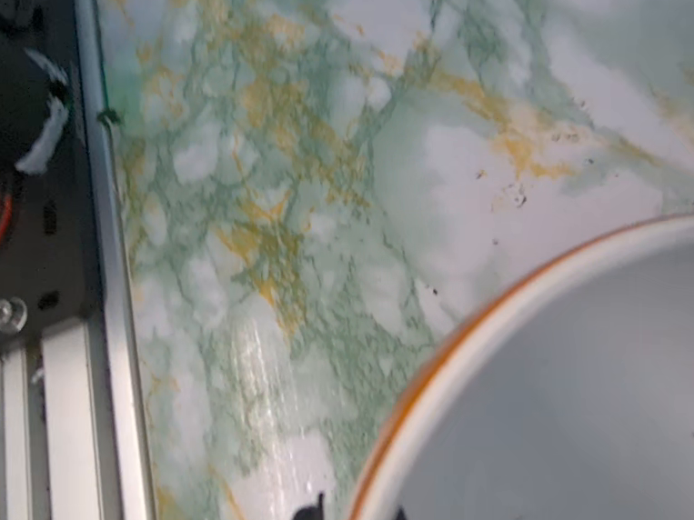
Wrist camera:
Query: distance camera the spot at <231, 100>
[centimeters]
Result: That's 27.0 centimeters.
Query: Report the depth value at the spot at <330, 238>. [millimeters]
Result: Close to 239 millimeters.
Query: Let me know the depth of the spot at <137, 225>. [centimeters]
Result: About 26.1 centimeters from the camera.
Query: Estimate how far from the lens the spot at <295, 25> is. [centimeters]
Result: Roughly 27.5 centimeters from the viewpoint.
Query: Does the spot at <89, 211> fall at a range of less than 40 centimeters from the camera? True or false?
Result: True.
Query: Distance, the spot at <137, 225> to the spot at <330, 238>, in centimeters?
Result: Around 8.7 centimeters.
